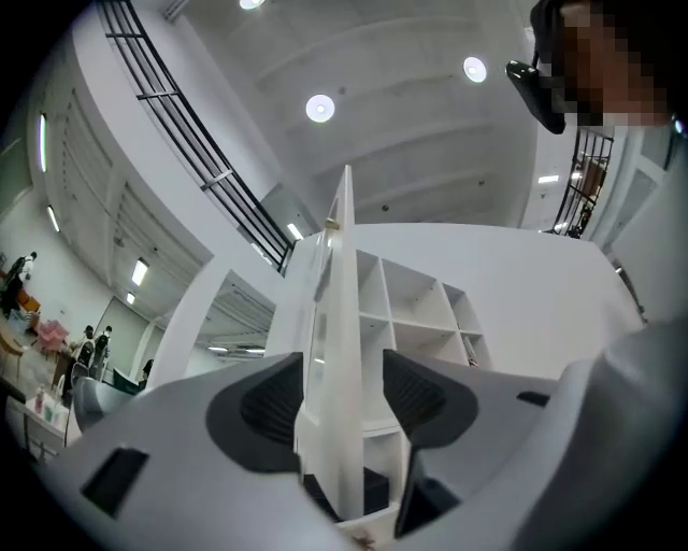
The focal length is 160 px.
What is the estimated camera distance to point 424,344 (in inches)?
30.33

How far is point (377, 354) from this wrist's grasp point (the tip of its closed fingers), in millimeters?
485

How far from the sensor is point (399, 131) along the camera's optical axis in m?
3.06

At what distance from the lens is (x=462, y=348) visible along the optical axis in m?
0.60

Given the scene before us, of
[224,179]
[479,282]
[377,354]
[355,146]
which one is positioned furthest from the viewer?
[355,146]

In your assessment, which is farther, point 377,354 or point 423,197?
point 423,197

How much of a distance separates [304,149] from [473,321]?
4.70 metres

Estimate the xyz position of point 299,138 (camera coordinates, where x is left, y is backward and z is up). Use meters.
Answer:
(1.146, -3.206, 3.373)

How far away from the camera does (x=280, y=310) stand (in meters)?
1.87

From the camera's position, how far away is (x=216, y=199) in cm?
160.1

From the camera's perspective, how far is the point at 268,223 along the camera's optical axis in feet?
8.01

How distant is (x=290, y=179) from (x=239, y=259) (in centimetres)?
248.4

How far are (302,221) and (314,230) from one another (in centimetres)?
39.0

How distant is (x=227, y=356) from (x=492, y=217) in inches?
394.89

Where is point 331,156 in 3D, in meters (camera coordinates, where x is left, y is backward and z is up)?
(0.369, -3.597, 3.040)

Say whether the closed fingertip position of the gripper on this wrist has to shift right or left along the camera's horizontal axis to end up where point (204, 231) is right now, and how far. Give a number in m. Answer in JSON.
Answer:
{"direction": "left", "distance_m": 1.347}

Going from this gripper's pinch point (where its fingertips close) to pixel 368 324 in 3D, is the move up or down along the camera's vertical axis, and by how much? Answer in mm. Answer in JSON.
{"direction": "down", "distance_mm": 119}

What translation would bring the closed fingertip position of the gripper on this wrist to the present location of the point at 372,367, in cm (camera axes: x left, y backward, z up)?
(-8.3, -40.4, -26.5)

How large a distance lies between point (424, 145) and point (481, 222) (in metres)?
3.31

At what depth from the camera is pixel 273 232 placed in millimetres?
2532

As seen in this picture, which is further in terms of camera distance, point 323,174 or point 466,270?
point 323,174

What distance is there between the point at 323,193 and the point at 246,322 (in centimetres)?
381.3

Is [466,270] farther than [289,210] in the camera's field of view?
No

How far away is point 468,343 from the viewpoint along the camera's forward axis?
63.8 centimetres

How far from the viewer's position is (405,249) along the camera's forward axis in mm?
1661

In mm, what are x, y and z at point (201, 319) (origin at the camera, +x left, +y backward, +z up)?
(1203, -1065, -363)

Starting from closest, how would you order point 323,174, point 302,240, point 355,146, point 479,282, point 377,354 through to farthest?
1. point 377,354
2. point 479,282
3. point 302,240
4. point 355,146
5. point 323,174
